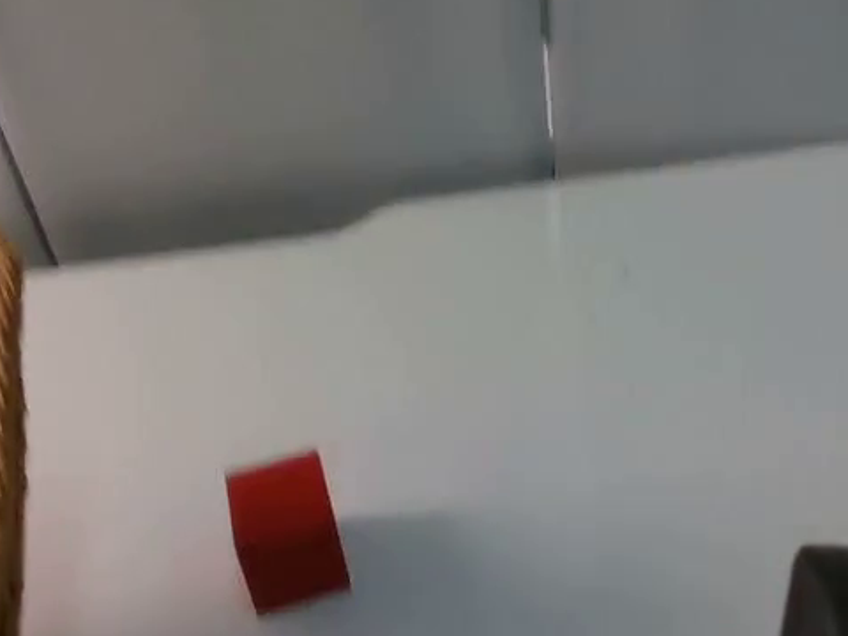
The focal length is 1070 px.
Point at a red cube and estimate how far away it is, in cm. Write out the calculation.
Pixel: (287, 537)
Edge pixels: (267, 465), (301, 600)
Span in pixels = sqrt((301 - 267)^2 + (600 - 465)^2) = 139 px
Actual span: about 6.9 cm
Distance from the camera = focal length * actual span / span in pixels = 1070 * 6.9 / 139 = 53.1 cm
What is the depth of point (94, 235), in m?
0.87
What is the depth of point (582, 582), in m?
0.53
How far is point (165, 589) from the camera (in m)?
0.56
